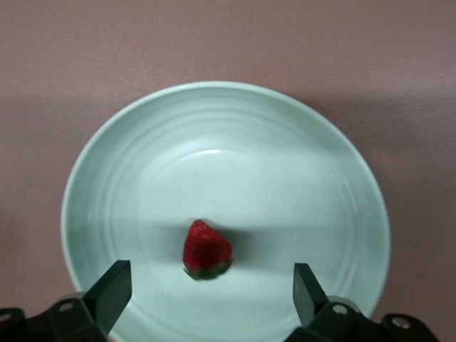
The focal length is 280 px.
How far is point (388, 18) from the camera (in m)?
0.154
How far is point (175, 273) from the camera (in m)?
0.196
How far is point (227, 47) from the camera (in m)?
0.165
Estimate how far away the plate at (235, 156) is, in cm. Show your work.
Physical span ≈ 19.1 cm
Edge pixels: (62, 211), (385, 211)
Span in pixels = 385 - 62 = 323 px
Distance = focal length · physical span / span in pixels = 280 · 19.1 / 323 = 16.6 cm
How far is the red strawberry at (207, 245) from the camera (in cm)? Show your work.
Physical span ≈ 3.4 cm
Edge pixels: (207, 224), (207, 279)
Span in pixels = 279 - 224 = 55 px
Distance = focal length · physical span / span in pixels = 280 · 3.4 / 55 = 17.3 cm
